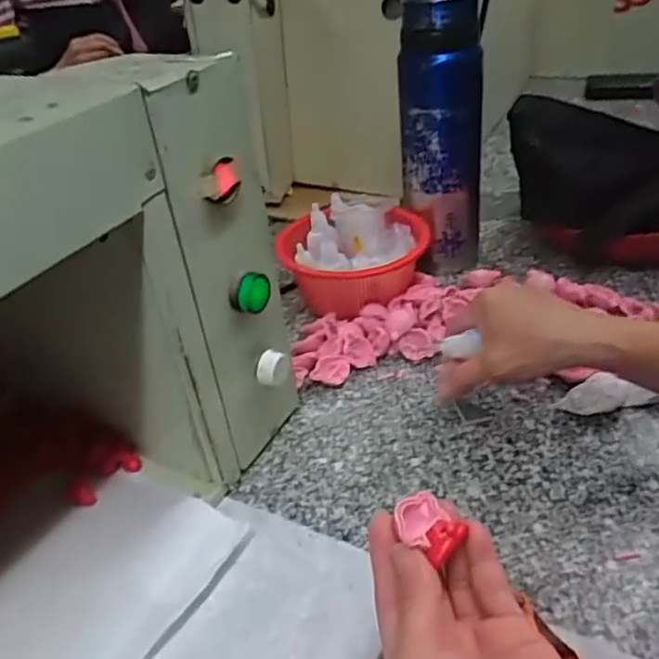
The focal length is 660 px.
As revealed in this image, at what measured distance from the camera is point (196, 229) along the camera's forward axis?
0.401 m

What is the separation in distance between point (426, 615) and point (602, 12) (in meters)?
1.226

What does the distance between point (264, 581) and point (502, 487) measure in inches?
7.01

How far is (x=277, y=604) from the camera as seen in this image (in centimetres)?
40.8

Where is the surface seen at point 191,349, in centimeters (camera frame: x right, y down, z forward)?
(-8.7, 1.3, 41.6)

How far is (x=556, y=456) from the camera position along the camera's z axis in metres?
0.485

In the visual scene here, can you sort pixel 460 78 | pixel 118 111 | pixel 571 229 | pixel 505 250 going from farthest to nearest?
pixel 505 250 → pixel 571 229 → pixel 460 78 → pixel 118 111

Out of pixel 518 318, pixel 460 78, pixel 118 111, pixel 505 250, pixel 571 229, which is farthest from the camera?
pixel 505 250

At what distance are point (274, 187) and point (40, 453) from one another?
0.496 metres

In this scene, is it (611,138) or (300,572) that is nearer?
(300,572)

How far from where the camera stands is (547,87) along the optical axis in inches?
48.47

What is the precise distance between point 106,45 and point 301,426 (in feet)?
3.398

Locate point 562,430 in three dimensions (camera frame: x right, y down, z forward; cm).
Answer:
(17.9, 7.8, 50.7)

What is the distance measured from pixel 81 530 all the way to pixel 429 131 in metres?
0.458

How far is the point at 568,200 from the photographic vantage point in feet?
2.194

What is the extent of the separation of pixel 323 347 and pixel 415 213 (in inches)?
7.35

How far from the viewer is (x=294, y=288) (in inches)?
28.15

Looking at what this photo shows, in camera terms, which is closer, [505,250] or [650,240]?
[650,240]

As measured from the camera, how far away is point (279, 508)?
472mm

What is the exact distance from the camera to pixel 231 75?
15.45 inches

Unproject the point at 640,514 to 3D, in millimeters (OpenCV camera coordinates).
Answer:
(207, 123, 437)

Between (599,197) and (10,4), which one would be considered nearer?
(599,197)

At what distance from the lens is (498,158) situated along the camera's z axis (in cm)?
96.7
